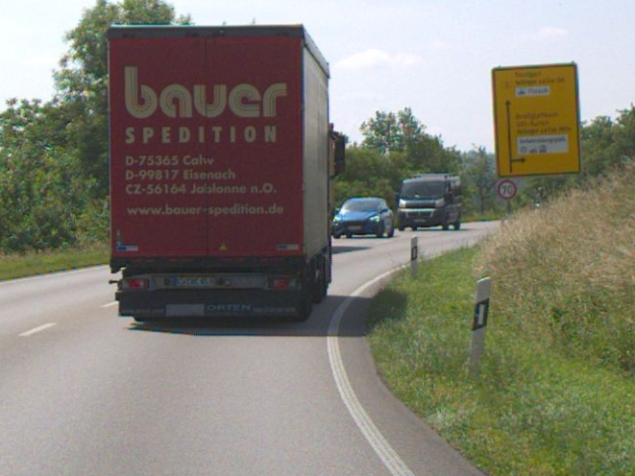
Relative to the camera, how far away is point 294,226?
4205 centimetres

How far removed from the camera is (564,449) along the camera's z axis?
21.2 m

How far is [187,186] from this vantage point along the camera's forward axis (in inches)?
1655

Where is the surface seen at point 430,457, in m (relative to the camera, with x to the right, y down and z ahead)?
(0.71, 1.36, 20.66)

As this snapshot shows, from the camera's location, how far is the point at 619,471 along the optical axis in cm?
1966

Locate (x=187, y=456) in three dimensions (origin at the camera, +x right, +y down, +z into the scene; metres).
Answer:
(-0.81, 1.35, 20.44)

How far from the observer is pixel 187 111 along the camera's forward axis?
42.0 metres

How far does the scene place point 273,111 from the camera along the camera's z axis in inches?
1653

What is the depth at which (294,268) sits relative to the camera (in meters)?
42.2

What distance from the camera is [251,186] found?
42035 mm

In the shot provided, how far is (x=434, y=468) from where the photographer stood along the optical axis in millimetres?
19817
